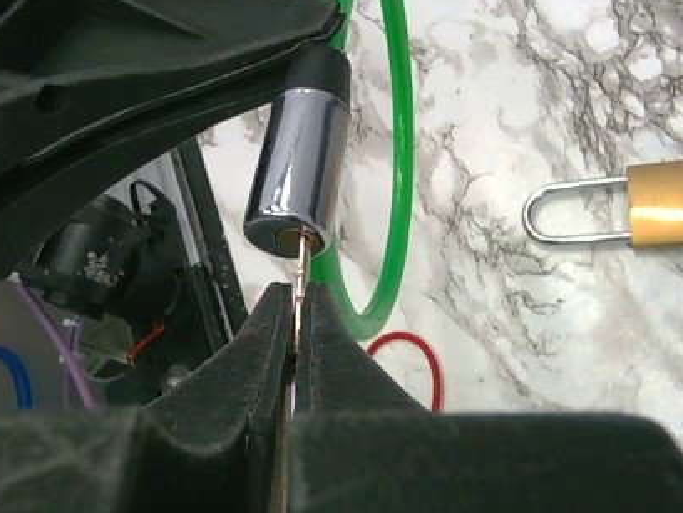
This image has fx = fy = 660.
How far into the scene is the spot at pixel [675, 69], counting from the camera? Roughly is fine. Around 46 cm.
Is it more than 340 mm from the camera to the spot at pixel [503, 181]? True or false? True.
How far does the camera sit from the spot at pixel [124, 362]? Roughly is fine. It's 59 cm away.
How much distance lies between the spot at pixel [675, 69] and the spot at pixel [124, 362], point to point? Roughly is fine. Around 50 cm, point to point.
